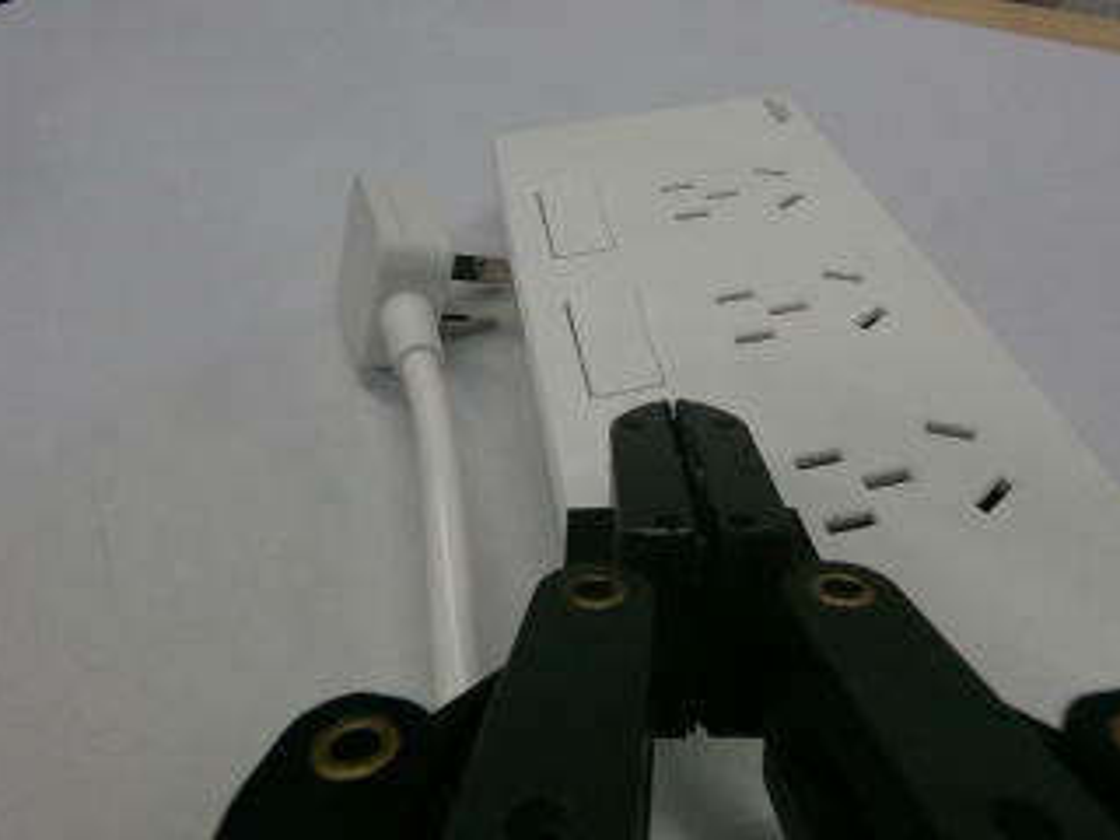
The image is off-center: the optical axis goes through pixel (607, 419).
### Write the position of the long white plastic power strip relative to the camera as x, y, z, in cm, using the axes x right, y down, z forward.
(3.2, -1.7, 14.5)

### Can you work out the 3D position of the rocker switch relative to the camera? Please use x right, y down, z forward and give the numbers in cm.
(0.1, -1.4, 14.4)

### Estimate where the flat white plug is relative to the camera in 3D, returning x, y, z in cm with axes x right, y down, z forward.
(-4.5, -3.1, 15.6)

